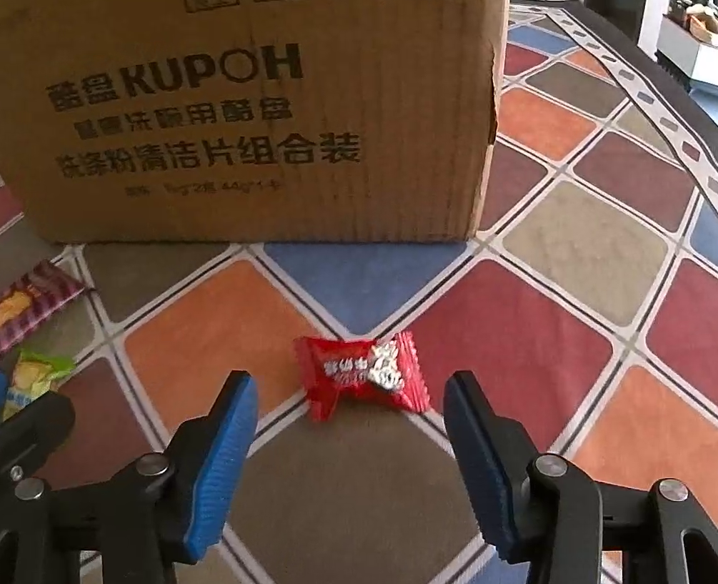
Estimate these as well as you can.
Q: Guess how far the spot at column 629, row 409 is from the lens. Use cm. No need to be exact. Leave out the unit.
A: 13
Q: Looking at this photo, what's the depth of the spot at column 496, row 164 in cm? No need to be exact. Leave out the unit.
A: 22
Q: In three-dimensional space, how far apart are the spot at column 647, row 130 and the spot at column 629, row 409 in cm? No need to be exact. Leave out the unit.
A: 21
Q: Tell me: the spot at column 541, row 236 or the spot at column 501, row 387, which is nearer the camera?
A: spot at column 501, row 387
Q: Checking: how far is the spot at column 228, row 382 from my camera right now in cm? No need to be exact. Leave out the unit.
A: 11
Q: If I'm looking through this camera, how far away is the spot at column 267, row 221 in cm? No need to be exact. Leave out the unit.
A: 18
